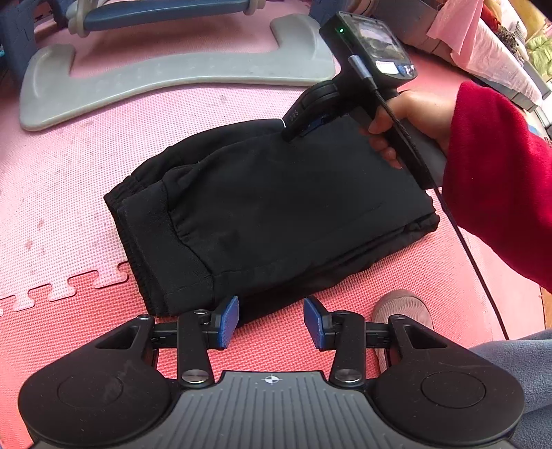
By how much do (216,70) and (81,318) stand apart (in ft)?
1.452

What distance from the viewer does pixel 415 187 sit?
0.387 m

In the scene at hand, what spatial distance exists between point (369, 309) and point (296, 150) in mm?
237

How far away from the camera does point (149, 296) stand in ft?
0.798

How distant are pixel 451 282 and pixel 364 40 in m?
0.432

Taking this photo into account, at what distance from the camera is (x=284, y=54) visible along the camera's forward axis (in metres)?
0.444

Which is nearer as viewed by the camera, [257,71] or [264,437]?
[264,437]

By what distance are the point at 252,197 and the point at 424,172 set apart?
0.570 ft

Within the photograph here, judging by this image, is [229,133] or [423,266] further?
[423,266]

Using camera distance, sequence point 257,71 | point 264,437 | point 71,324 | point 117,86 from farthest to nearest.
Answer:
point 257,71 → point 117,86 → point 71,324 → point 264,437

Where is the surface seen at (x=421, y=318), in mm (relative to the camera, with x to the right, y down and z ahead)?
(220, 111, 335)

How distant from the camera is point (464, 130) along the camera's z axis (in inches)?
5.47

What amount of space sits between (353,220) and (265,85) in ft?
1.004

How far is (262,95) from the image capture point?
1.347 ft

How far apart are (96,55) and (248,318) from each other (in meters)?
0.600

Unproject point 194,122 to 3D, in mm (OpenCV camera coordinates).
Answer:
(-122, -188, 359)

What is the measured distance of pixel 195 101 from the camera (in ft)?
1.216

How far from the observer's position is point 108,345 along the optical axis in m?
0.073

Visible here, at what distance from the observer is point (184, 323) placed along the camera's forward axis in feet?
0.308

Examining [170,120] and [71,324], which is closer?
[71,324]

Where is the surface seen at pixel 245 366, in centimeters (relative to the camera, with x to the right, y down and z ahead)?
(-3.2, 14.2, 28.0)

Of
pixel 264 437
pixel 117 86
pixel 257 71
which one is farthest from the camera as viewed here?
pixel 257 71

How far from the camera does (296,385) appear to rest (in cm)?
6.0
